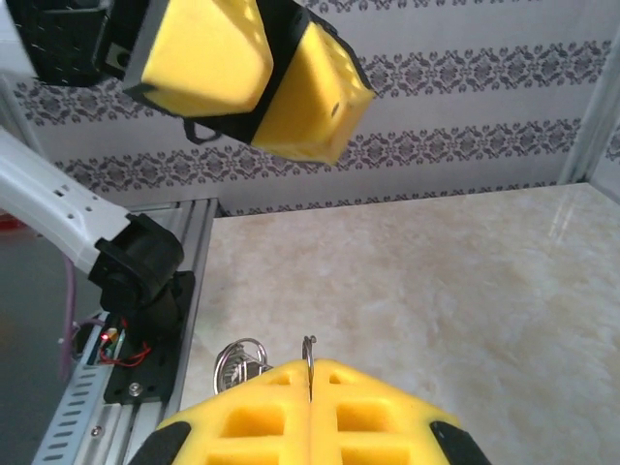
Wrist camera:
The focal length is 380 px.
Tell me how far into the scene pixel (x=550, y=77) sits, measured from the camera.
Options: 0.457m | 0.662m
0.662m
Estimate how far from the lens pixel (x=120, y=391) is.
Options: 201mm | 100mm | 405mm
405mm
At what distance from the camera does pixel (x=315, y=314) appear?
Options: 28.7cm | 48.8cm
48.8cm
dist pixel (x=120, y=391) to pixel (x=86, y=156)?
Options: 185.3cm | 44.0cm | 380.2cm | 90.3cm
44.0cm
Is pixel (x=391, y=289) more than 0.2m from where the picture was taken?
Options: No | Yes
Yes
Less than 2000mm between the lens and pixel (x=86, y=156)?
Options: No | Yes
Yes
